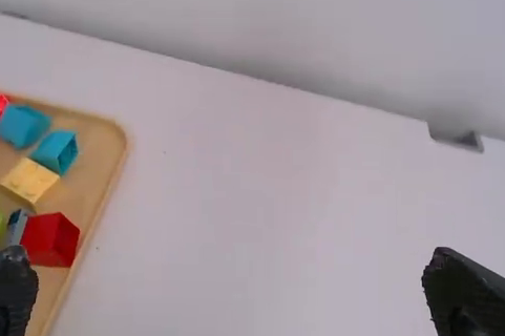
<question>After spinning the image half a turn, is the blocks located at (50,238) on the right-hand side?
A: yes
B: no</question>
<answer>A</answer>
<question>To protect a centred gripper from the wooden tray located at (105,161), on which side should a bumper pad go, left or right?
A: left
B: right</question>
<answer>A</answer>
